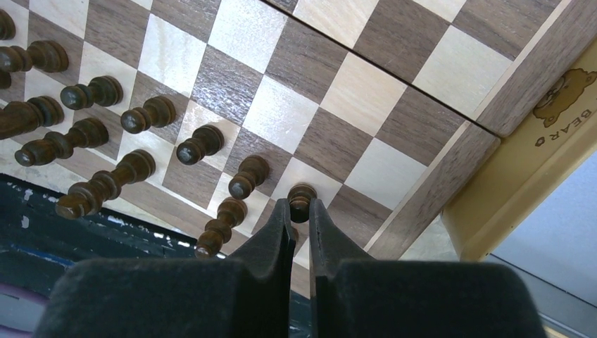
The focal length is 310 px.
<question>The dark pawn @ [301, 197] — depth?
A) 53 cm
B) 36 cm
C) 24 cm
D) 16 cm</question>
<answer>D</answer>
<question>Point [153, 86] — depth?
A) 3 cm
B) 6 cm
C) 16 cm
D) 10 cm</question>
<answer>C</answer>
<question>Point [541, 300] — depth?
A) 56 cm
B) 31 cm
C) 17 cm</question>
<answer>C</answer>
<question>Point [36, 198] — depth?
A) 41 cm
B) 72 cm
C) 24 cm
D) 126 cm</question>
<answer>C</answer>
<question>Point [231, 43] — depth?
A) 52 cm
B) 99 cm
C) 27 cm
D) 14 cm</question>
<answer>D</answer>
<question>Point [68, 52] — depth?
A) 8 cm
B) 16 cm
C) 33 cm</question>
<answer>B</answer>
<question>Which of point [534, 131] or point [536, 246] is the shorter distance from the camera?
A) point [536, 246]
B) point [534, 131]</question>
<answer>B</answer>
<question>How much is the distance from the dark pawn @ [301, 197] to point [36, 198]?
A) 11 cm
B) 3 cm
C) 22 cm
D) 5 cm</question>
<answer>C</answer>
